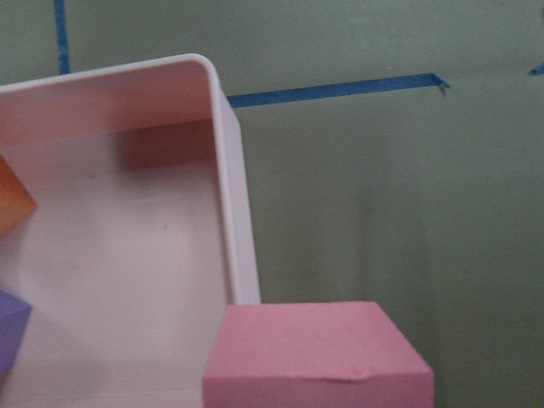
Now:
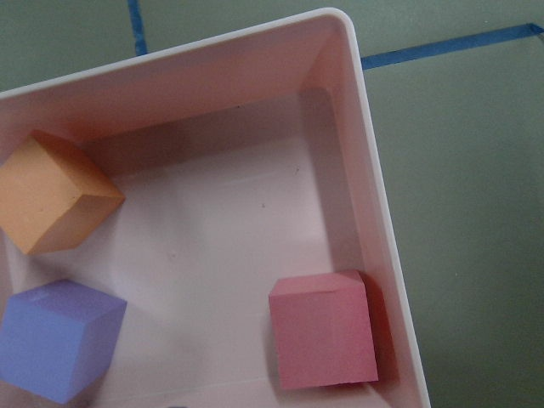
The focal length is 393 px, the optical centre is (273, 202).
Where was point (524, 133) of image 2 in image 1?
[415, 180]
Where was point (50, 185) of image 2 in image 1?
out of view
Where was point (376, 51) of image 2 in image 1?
[285, 87]
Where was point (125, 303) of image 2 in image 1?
[30, 307]
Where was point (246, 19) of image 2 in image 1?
[166, 44]
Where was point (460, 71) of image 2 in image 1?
[361, 114]
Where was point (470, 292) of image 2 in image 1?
hidden
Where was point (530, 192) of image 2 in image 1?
[416, 237]
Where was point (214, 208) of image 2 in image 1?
[120, 224]
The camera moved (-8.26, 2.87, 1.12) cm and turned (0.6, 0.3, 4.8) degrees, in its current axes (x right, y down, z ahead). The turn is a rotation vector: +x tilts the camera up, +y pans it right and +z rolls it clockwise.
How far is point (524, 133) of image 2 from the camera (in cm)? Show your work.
Same point in image 1: (415, 180)
Lens distortion: small
Corrected for the turn = (415, 180) rotated by (-0.6, -0.3, -4.8) degrees = (410, 172)
Parallax in x = 410 - 524 = -114 px
Pixels from centre = 410 - 273 = 137 px
Depth = (focal length · move right - pixels from centre · move ahead) / parallax = (393 · (-8.26) - 137 · 1.12) / (-114) = (-3246.18 - 153.44) / (-114) = -3399.62 / (-114) = 29.8 cm
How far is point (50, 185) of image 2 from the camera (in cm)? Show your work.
Same point in image 1: out of view, so can't triangulate
Estimated depth ≈ 27.9 cm
